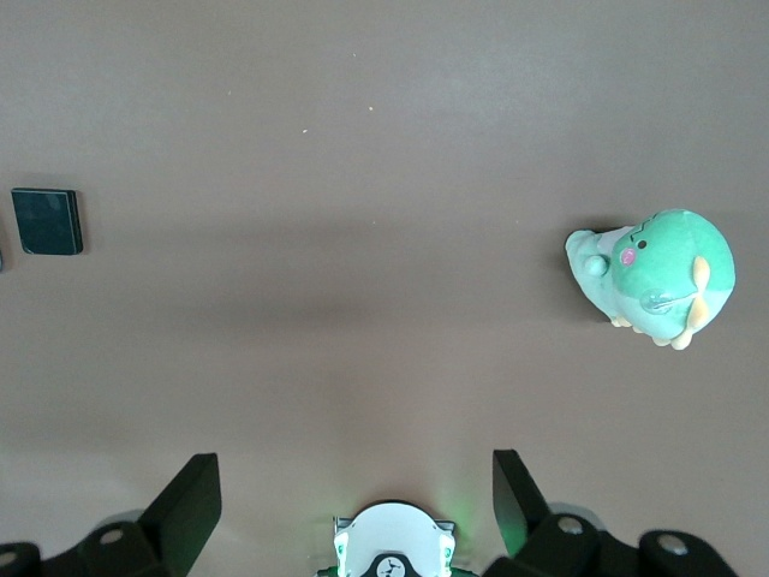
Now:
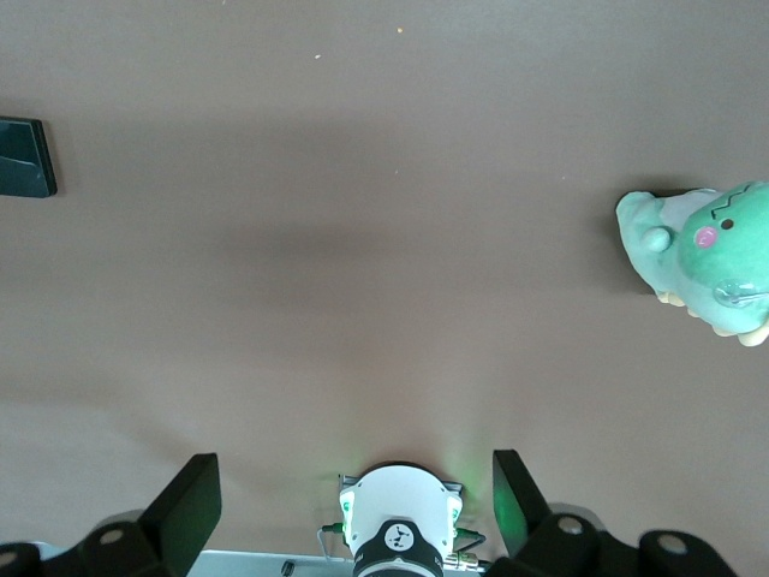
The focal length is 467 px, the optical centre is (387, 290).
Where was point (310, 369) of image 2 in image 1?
[303, 407]
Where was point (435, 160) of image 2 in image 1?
[406, 211]
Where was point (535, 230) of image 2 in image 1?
[497, 268]
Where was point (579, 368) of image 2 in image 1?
[552, 396]
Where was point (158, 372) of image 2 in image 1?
[161, 415]
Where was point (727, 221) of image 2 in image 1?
[642, 242]
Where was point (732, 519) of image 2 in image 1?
[724, 551]
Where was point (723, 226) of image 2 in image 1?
[640, 246]
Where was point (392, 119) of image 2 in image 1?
[368, 179]
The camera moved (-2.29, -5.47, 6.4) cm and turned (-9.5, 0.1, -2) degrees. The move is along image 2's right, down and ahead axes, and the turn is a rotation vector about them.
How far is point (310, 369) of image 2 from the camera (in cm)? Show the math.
Match in image 1: (303, 407)
Lens distortion: small
Corrected for the turn = (303, 407) rotated by (9.5, -0.1, 2) degrees = (302, 324)
Disparity in y = 324 - 369 = -45 px
Pixels from centre = 324 - 290 = 34 px
Depth = (focal length * move down - pixels from centre * move ahead) / disparity = (467 * (-5.47) - 34 * 6.4) / (-45) = (-2554.49 - 217.6) / (-45) = -2772.09 / (-45) = 61.6 cm
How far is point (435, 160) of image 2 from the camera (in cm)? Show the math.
Match in image 1: (406, 211)
Lens distortion: small
Corrected for the turn = (406, 211) rotated by (9.5, -0.1, 2) degrees = (410, 129)
Disparity in y = 129 - 160 = -31 px
Pixels from centre = 129 - 290 = -161 px
Depth = (focal length * move down - pixels from centre * move ahead) / disparity = (467 * (-5.47) - (-161) * 6.4) / (-31) = (-2554.49 - (-1030.4)) / (-31) = -1524.09 / (-31) = 49.2 cm
